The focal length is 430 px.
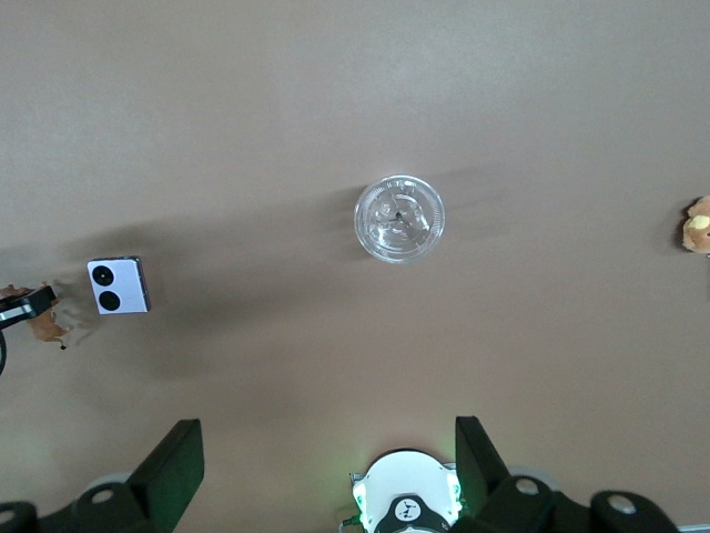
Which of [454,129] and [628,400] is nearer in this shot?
[454,129]

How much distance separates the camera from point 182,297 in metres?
0.65

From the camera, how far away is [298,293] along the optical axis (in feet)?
2.11

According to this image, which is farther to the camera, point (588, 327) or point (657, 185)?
point (588, 327)

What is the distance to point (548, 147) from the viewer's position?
573 mm

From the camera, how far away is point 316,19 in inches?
20.96

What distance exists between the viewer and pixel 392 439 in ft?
2.36

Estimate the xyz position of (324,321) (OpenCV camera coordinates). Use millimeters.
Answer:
(-51, 81, 656)

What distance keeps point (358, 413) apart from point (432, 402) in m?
0.12

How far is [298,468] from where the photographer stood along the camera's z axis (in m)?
0.74

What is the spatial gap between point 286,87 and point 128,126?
0.22m

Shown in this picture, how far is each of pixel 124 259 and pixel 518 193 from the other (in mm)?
569

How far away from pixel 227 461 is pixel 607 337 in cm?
65.6

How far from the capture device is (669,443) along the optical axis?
0.71 metres

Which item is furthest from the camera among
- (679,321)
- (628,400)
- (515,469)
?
(515,469)

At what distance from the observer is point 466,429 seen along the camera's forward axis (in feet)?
0.45

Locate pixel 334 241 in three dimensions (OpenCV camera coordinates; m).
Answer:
(-0.033, -0.038, 0.618)
